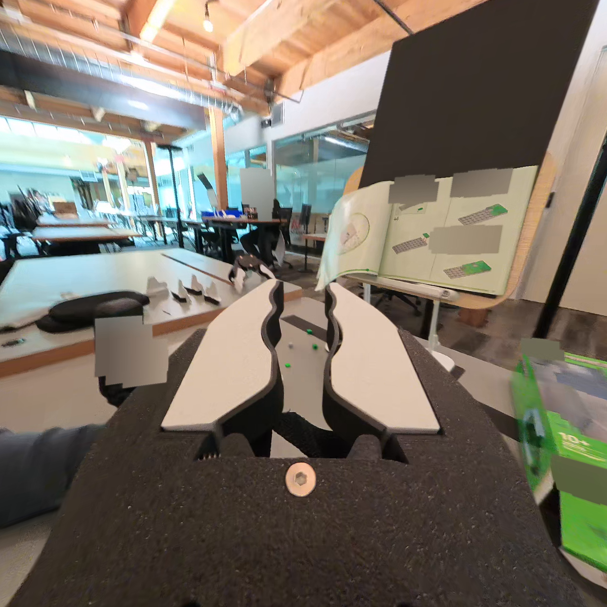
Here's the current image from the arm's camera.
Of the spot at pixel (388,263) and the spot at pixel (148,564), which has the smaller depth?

the spot at pixel (148,564)

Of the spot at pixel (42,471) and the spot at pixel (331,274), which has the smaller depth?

the spot at pixel (42,471)

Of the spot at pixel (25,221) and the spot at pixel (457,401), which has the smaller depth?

the spot at pixel (457,401)

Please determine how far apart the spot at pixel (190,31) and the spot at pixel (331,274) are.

212.7 inches

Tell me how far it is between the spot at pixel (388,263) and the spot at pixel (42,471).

20.1 inches

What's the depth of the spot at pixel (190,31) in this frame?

147.5 inches

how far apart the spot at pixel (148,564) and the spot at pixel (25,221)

175.4 inches

